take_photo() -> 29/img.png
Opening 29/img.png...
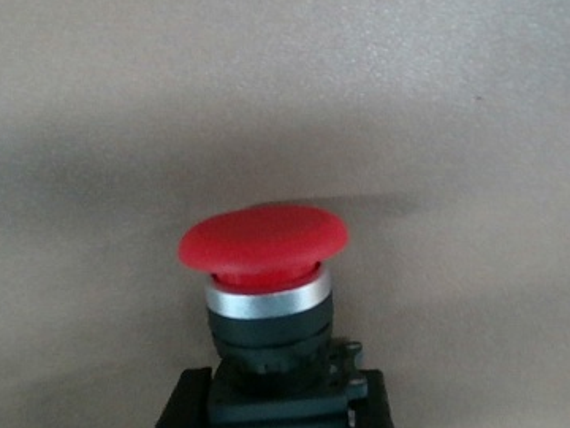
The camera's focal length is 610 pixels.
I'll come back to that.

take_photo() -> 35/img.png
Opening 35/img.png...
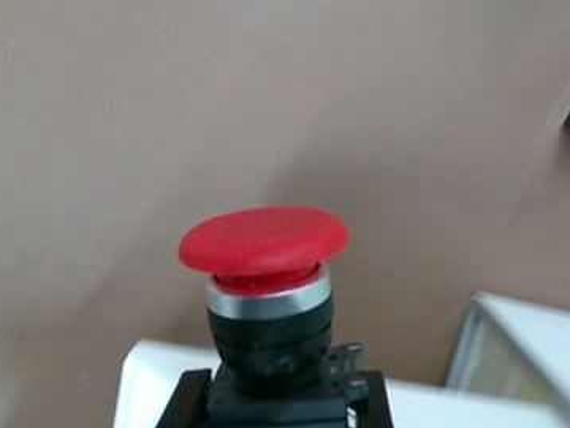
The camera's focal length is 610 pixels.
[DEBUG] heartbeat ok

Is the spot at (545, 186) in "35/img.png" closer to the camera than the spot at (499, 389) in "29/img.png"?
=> no
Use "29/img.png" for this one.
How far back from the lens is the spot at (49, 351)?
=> 17.0 cm
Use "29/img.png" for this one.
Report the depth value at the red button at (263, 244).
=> 13.8 cm
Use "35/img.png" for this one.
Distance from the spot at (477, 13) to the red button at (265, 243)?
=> 33.5 cm
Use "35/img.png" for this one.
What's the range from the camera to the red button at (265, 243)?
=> 14.0 cm
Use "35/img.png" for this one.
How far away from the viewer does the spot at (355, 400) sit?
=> 14.4 cm
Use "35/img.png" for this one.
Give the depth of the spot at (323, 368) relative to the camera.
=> 15.2 cm
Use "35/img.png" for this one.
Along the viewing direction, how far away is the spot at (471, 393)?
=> 44.1 cm
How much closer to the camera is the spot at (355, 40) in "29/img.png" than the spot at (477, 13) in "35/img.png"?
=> 26.0 cm
